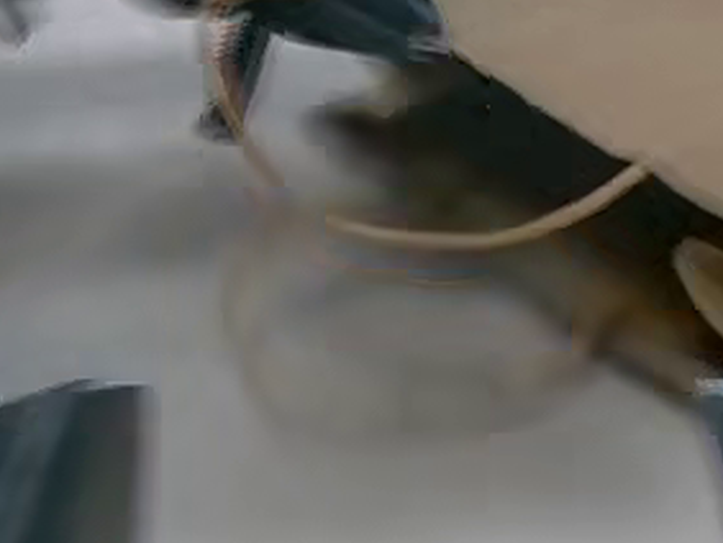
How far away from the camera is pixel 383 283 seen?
12.94 inches

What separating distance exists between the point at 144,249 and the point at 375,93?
4.61 inches

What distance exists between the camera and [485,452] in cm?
26.9

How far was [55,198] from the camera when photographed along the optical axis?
1.267 ft

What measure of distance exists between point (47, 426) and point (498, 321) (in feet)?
0.796

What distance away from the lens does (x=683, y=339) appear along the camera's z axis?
290 mm

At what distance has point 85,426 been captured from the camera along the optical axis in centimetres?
7.9

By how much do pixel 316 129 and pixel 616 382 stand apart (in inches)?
6.78

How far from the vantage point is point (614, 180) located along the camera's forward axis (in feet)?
0.920

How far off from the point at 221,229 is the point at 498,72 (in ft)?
0.364

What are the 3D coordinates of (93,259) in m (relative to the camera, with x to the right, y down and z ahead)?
(-0.094, -0.004, 0.350)

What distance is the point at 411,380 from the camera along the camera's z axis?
293 mm

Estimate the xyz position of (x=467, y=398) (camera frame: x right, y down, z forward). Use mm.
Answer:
(30, 36, 286)

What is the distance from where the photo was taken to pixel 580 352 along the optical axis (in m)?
0.298

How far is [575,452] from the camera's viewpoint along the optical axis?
268 mm

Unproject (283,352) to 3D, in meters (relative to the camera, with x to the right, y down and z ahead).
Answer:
(-0.024, 0.025, 0.305)

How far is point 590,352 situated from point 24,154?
25.4 centimetres
